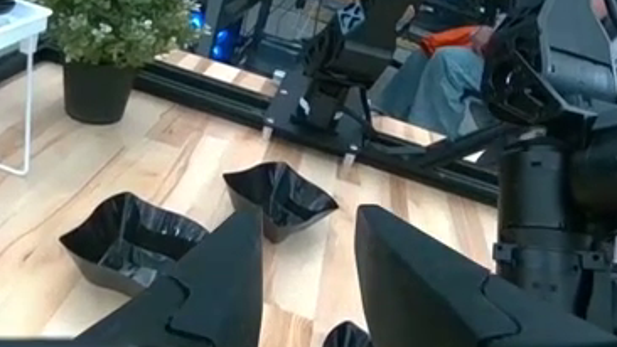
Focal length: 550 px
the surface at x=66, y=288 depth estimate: 376 millimeters.
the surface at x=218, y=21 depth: 2029 millimeters.
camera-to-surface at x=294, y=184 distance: 548 millimeters.
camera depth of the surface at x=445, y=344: 70 millimeters.
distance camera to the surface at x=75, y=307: 364 millimeters.
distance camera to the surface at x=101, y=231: 410 millimeters.
